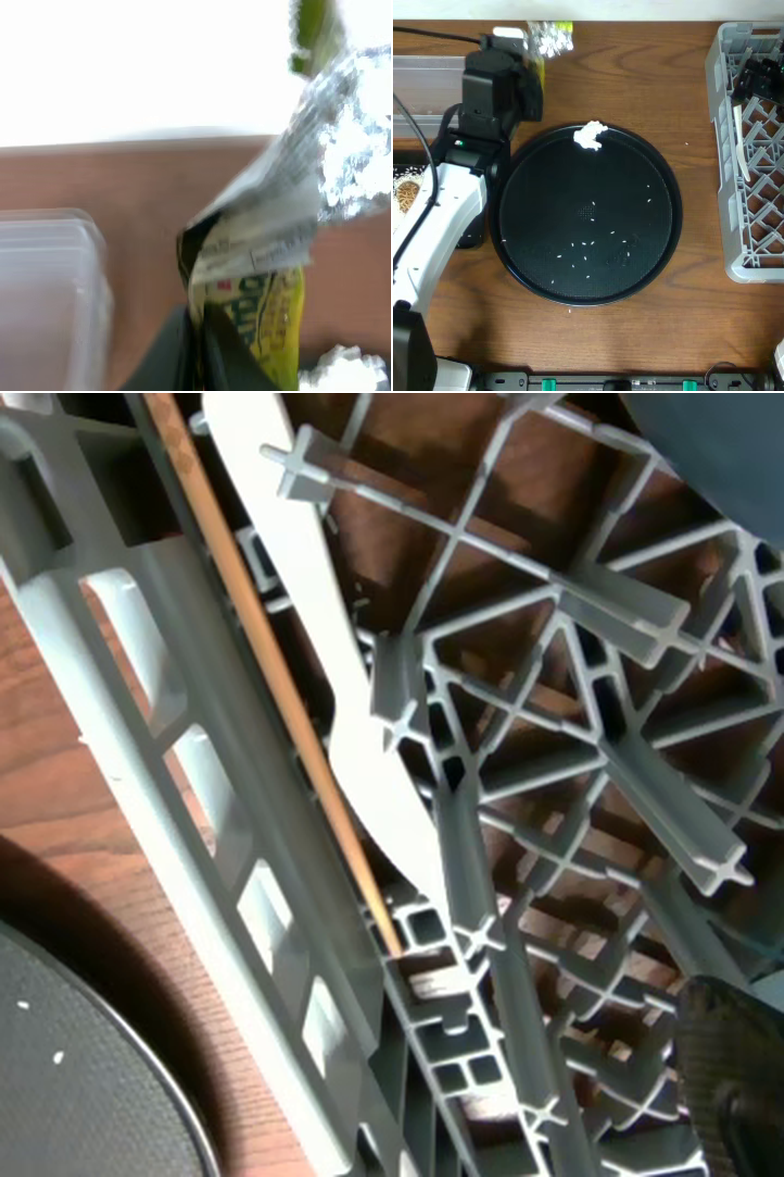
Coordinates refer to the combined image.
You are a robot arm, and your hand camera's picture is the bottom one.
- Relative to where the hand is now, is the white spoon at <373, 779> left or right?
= right
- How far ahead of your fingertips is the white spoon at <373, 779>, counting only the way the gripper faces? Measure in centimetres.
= 12.4
